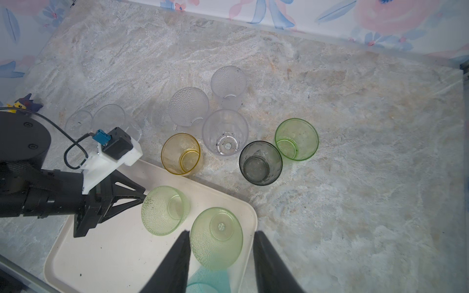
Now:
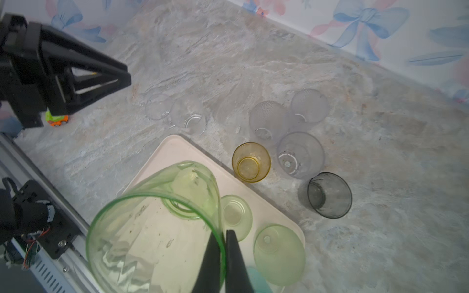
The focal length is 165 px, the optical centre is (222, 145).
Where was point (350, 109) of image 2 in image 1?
[278, 77]
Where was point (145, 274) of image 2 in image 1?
out of view
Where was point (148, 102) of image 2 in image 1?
[78, 124]
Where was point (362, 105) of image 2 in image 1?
[287, 70]
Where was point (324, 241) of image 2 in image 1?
[277, 210]
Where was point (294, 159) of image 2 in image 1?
[234, 139]
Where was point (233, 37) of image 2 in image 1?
[155, 37]
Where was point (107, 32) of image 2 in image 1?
[26, 65]
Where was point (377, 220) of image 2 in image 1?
[320, 174]
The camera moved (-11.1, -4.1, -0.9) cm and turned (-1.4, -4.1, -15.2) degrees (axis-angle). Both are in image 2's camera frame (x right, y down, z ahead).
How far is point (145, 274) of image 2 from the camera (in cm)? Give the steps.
Match in image 1: out of view, so can't triangulate
Depth by eye ≈ 11.0 cm
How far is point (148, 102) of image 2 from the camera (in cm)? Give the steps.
Match in image 1: (78, 124)
Lens distortion: small
Corrected for the turn = (78, 124) rotated by (1.4, 4.1, 15.2) degrees = (107, 87)
Disparity in x = 107 - 148 = -41 px
Pixels from centre = 107 - 222 = -115 px
Depth = (focal length * move right - pixels from centre * move ahead) / disparity = (165 * (-11.1) - (-115) * (-0.9)) / (-41) = (-1831.5 - 103.5) / (-41) = -1935 / (-41) = 47.2 cm
